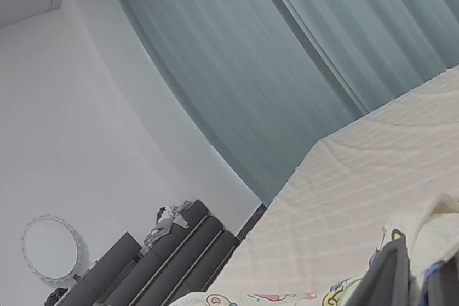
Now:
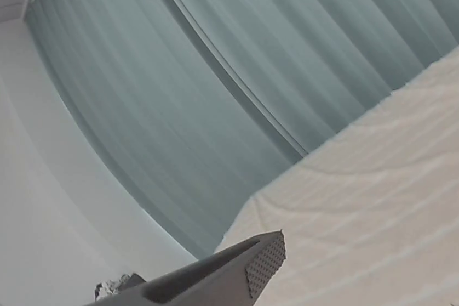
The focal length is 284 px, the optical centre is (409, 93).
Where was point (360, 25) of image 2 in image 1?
[424, 9]
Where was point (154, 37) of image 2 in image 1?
[242, 1]
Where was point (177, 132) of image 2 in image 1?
[255, 83]
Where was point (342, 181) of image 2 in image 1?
[407, 130]
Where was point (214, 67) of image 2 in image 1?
[296, 32]
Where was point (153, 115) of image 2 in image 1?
[234, 67]
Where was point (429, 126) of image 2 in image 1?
out of view
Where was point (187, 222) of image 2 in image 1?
[250, 160]
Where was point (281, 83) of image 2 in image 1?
[352, 50]
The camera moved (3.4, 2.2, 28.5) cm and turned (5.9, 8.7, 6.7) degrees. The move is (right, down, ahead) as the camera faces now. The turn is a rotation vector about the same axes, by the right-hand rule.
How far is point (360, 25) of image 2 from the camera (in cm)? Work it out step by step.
Same point in image 1: (424, 9)
Lens distortion: small
Corrected for the turn = (424, 9) rotated by (-5.9, -8.7, -6.7) degrees = (373, 41)
Parallax in y = 41 − 25 = 16 px
Pixels from centre = 41 − 93 = -52 px
Depth = (focal length × move down − pixels from centre × move ahead) ÷ parallax = (284 × 2.2 − (-52) × 28.5) ÷ 16 = (624.8 − (-1482)) ÷ 16 = 2106.8 ÷ 16 = 131.7 cm
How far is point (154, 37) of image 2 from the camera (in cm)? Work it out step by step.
Same point in image 1: (242, 1)
Lens distortion: too large to triangulate
Estimated depth ≈ 128.2 cm
